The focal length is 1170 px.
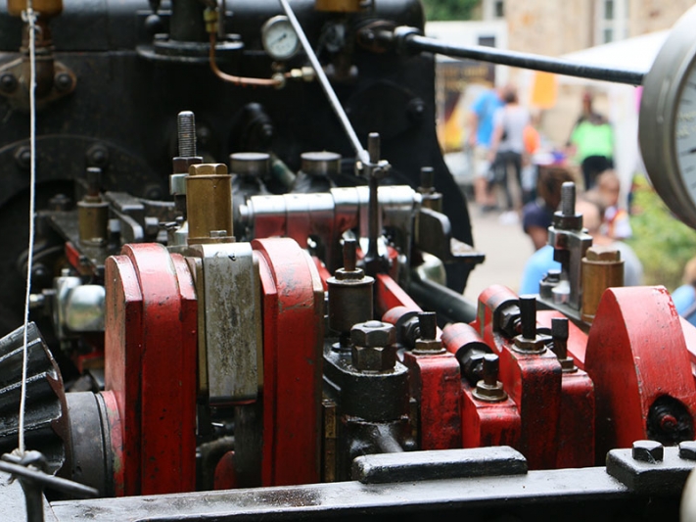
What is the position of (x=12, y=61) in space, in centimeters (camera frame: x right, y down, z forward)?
(-101, -60, 352)

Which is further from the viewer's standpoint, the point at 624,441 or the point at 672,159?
the point at 624,441

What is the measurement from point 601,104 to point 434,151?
1273 centimetres

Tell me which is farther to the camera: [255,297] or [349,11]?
[349,11]

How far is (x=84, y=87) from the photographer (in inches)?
142

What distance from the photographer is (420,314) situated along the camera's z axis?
2183 mm

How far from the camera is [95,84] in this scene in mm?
3619

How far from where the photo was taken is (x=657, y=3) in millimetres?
15164

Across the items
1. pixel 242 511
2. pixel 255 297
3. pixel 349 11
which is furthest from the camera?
pixel 349 11

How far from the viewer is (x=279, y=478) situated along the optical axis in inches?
81.7

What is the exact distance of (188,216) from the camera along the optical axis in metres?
2.16

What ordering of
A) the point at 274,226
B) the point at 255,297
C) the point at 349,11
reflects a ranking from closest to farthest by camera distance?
the point at 255,297, the point at 274,226, the point at 349,11

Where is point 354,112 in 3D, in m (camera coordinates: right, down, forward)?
(0.02, -0.49, 3.86)

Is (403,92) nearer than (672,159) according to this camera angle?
No

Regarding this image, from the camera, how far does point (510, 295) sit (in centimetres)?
237

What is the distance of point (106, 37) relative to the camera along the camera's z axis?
3.62 m

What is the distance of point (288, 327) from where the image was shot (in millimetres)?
2008

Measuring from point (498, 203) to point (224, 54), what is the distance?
11.5 metres

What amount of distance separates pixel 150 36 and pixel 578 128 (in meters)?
9.20

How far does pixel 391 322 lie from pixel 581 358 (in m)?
0.40

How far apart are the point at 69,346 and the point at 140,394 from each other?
3.61 feet

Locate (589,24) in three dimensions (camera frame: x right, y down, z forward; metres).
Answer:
(3.73, -3.64, 18.07)

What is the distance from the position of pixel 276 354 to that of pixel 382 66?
205 cm
